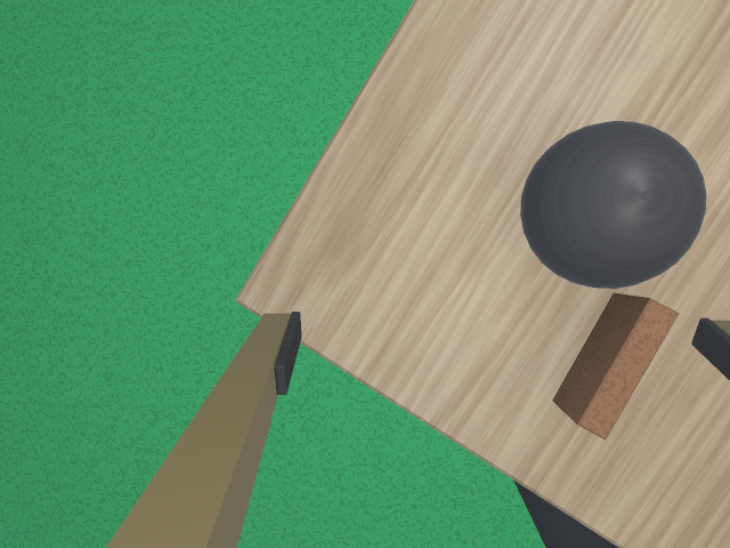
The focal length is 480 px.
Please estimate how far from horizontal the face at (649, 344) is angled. About 0°.
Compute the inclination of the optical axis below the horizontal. About 85°.
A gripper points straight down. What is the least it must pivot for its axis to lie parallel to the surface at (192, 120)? About 90°.
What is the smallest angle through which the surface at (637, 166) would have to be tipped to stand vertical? About 69°.
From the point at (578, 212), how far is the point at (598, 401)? About 8 cm.
